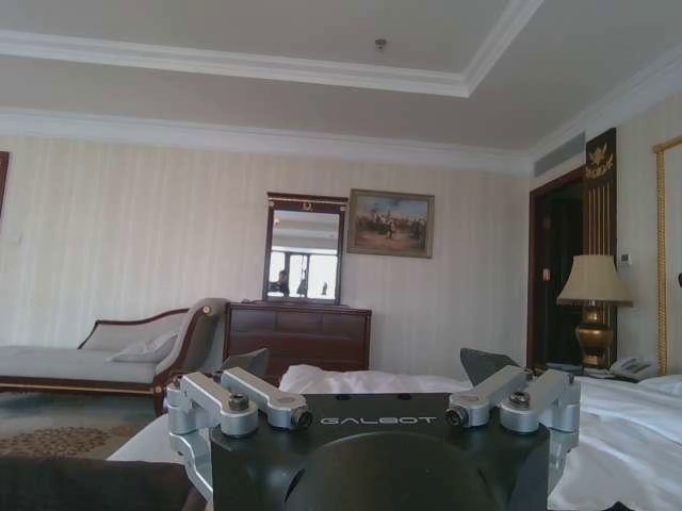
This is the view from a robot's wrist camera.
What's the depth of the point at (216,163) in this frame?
3812 mm.

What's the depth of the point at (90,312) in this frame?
3593 mm.

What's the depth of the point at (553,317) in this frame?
3735 mm.

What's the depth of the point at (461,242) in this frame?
3933 mm.

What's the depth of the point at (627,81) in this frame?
2736 mm.

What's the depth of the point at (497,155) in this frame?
4044 mm.

